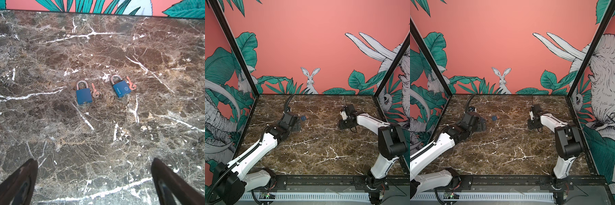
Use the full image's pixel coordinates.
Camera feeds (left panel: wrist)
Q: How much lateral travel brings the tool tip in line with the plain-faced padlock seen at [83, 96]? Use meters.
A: left 0.023
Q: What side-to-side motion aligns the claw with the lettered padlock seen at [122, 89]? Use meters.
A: right 0.078
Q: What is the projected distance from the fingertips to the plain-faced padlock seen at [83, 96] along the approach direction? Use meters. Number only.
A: 0.207
